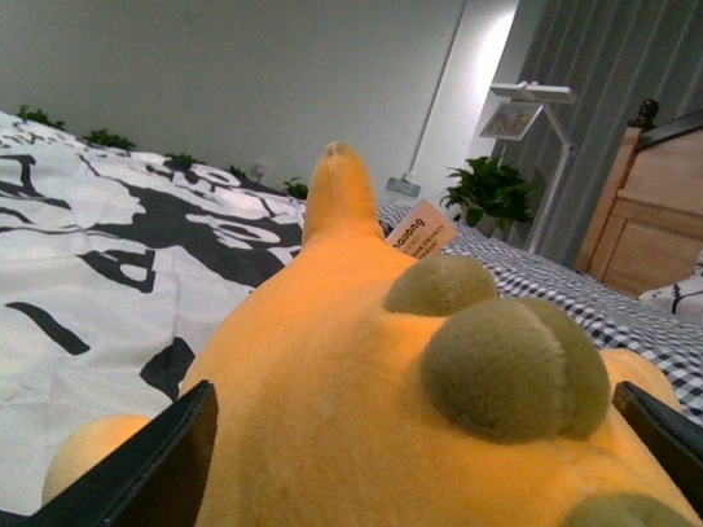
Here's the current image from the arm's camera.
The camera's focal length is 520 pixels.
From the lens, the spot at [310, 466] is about 3.2 inches away.
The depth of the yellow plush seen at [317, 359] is 3.8 inches.
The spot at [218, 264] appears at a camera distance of 18.7 inches.
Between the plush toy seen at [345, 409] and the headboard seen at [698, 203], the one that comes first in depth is the plush toy.
